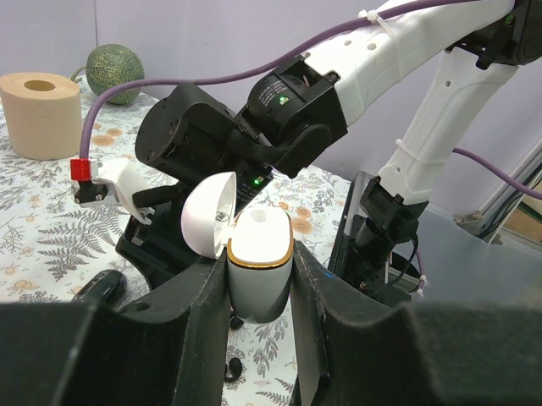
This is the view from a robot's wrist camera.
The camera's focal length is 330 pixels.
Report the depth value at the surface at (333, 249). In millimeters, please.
561 mm from the camera.
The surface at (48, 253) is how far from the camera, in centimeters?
40.9 cm.
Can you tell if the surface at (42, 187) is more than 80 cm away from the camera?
No
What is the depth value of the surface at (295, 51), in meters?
Somewhere near 0.304 m.
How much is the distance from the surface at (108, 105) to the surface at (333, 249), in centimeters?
The distance is about 57.9 cm.
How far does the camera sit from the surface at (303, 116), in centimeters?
It's roughly 26.6 cm from the lens.
